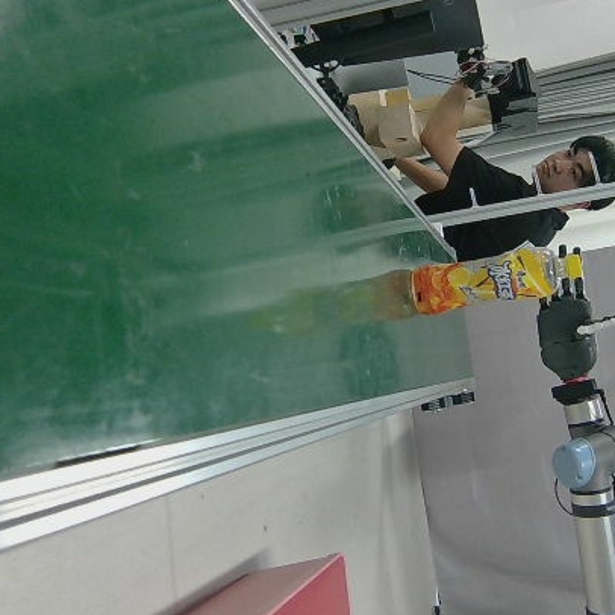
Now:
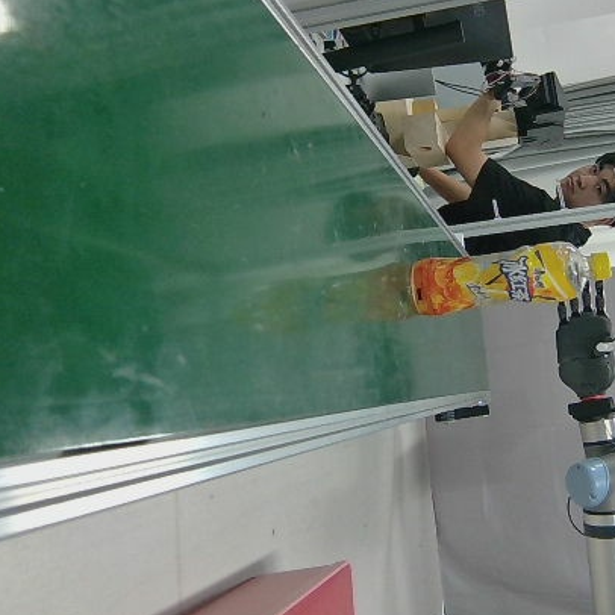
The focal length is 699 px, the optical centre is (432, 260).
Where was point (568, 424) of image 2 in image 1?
[553, 407]
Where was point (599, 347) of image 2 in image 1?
[579, 330]
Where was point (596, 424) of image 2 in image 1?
[579, 406]
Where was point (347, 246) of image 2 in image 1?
[325, 240]
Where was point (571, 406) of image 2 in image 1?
[555, 389]
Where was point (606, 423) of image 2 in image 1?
[590, 404]
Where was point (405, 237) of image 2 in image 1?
[383, 229]
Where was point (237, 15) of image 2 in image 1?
[203, 16]
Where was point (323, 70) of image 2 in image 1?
[293, 67]
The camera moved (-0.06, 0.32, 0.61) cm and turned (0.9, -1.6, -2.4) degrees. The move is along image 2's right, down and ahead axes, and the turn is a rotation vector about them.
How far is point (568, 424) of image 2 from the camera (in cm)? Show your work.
In image 1: (553, 407)
Lens distortion: small
Corrected for the turn = (553, 407) rotated by (-0.9, 1.6, 2.4) degrees = (567, 425)
Shift in x = 567 - 568 = -1 px, too small to triangulate
Estimated depth ~ 167.8 cm
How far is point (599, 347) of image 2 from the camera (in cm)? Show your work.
In image 1: (579, 330)
Lens distortion: small
Corrected for the turn = (579, 330) rotated by (-0.9, 1.6, 2.4) degrees = (596, 348)
Shift in x = 596 - 599 = -3 px, too small to triangulate
Estimated depth ~ 135.7 cm
